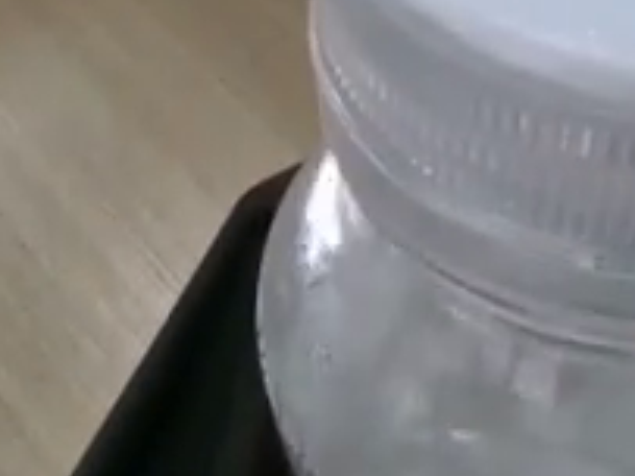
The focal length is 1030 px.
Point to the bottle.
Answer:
(627,320)

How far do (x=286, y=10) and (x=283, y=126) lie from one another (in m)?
0.061

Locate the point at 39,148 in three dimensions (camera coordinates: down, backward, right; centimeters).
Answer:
(-3.1, -37.3, -9.4)

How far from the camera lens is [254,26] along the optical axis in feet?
1.351

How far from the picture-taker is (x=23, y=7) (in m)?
0.413

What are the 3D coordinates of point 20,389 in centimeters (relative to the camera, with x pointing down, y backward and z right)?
(4.5, -32.0, -8.6)

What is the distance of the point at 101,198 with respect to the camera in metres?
0.361

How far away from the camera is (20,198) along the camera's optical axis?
14.19 inches

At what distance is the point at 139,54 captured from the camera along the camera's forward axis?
1.316 ft

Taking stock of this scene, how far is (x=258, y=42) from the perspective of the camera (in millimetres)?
407

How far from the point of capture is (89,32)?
407 millimetres

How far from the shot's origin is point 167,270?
1.132 feet
